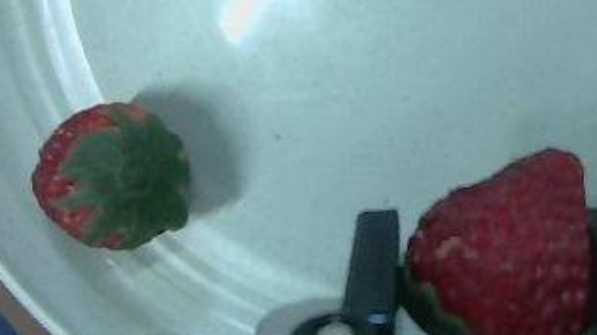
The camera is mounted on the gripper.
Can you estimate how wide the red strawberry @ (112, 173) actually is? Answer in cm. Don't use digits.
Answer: three centimetres
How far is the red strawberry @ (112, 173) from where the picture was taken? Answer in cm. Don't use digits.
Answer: eighteen centimetres
